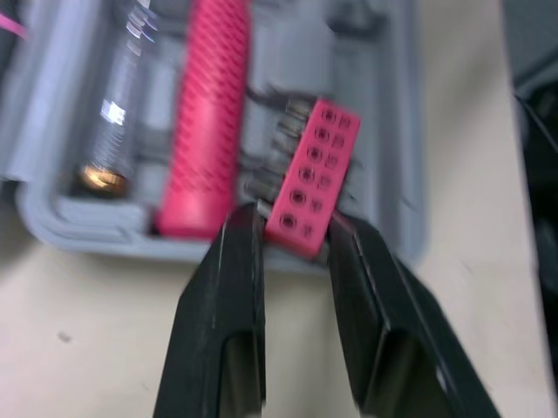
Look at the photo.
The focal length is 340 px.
Q1. From this vantage point, how far off is the rectangular pink plastic bit holder? (in cm)
A1. about 10.0 cm

Q2. I'm curious how wide the rectangular pink plastic bit holder is. (in cm)
A2. about 1.7 cm

